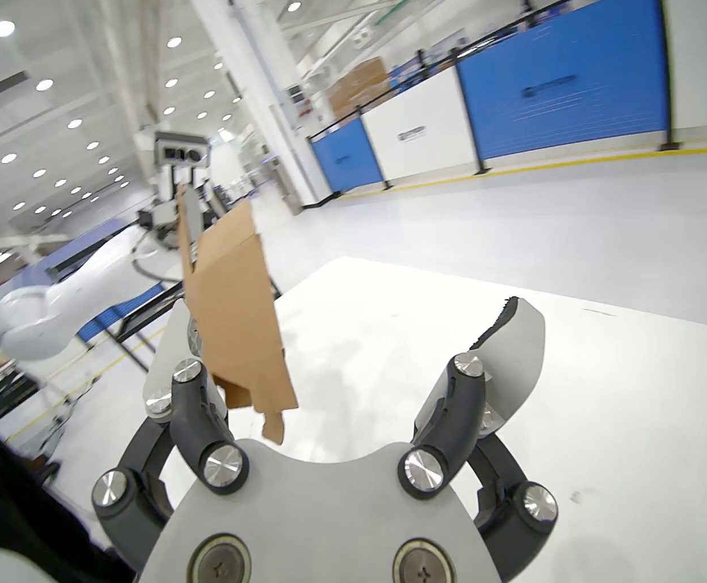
Looking through the camera, point (x=438, y=259) is about 1.90 metres away.
The offset in depth of point (x=69, y=107) relative to point (x=603, y=177) is 1.66 metres.
When point (x=493, y=285) and point (x=460, y=180) are compared by distance to the camera, the closer is point (x=493, y=285).
distance from point (x=438, y=259) to point (x=346, y=362) is roughly 1.59 metres
